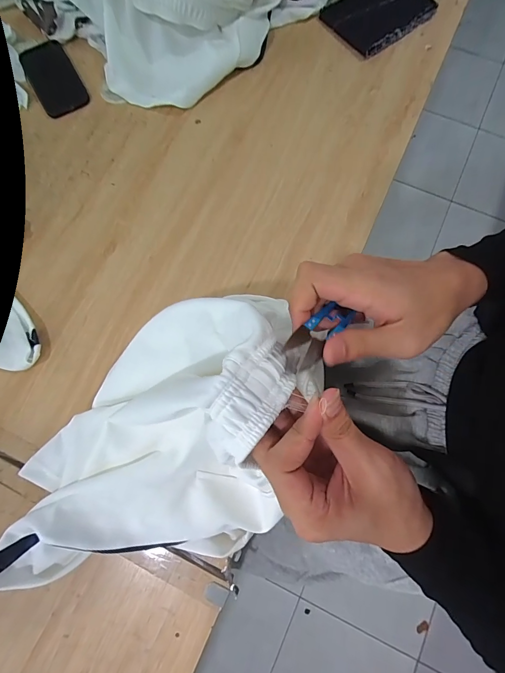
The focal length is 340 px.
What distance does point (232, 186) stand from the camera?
1.810 feet

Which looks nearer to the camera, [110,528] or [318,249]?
[110,528]

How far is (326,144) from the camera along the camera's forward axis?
56.5 centimetres

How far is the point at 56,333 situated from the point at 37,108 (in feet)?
1.373

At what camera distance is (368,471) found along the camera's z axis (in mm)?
214

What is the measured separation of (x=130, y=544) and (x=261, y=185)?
0.536 metres

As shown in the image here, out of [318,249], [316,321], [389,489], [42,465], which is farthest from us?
[318,249]

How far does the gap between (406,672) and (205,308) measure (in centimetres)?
147.3

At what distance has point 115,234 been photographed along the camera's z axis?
536mm

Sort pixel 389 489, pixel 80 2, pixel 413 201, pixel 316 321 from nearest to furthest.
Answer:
1. pixel 389 489
2. pixel 316 321
3. pixel 80 2
4. pixel 413 201

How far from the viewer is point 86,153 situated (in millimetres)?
573

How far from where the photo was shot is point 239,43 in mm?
559

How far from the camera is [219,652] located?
1.115m

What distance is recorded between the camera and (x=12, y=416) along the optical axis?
472 millimetres

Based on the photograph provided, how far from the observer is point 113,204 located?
551 mm

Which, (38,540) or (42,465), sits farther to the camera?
(42,465)

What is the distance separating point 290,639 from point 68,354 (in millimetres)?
1254

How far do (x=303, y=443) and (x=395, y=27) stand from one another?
759 millimetres

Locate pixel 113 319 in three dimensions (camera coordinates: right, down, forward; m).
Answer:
(-0.203, -0.024, 0.492)

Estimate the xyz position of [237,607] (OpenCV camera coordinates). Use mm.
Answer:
(-50, 915, 1138)

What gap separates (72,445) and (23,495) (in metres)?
0.106

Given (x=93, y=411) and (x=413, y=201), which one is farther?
(x=413, y=201)

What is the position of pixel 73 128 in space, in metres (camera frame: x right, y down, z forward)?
(-0.310, -0.359, 0.583)
